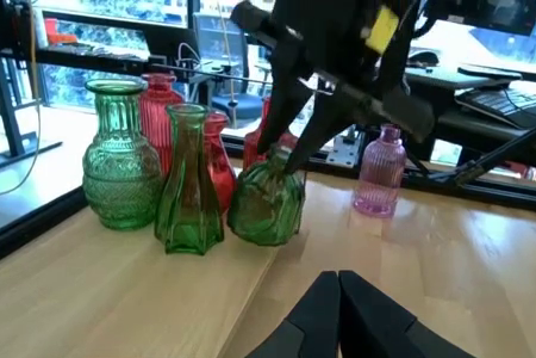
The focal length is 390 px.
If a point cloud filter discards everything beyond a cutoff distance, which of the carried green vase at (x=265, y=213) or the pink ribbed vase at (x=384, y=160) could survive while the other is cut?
The carried green vase

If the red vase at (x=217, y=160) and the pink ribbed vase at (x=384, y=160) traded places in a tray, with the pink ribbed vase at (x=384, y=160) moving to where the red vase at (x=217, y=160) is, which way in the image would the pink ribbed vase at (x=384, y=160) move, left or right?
Left

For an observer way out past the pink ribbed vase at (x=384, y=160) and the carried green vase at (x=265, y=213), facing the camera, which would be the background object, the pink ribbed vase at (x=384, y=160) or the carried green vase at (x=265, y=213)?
The carried green vase

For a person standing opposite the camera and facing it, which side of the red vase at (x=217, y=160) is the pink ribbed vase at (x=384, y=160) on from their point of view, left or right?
Left

